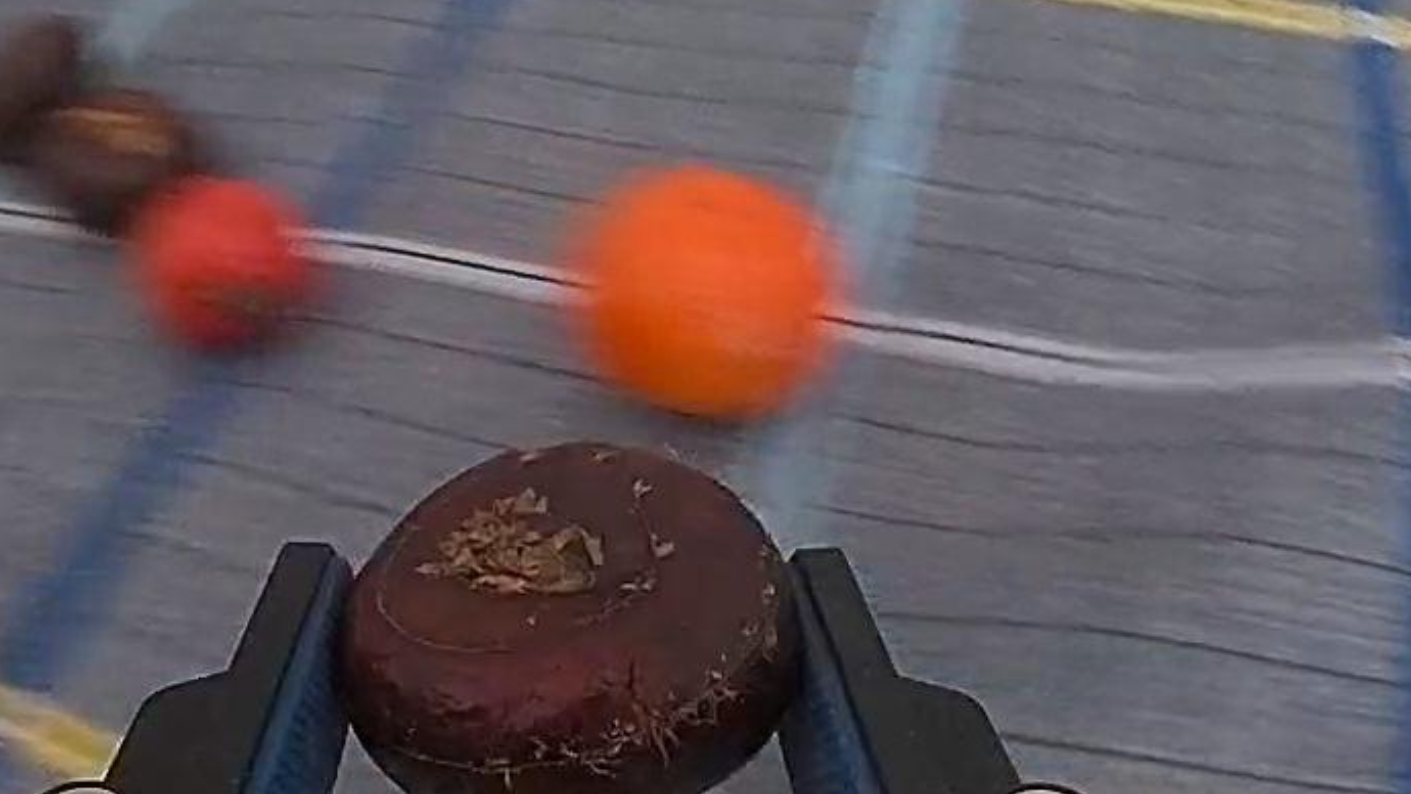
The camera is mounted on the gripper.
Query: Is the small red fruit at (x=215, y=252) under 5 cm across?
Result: Yes
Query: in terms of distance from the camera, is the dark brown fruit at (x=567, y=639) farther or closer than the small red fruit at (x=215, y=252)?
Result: Closer
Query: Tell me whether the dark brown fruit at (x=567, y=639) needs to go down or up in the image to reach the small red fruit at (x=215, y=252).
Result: Up
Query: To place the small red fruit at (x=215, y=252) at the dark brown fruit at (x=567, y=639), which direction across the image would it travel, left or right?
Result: Right
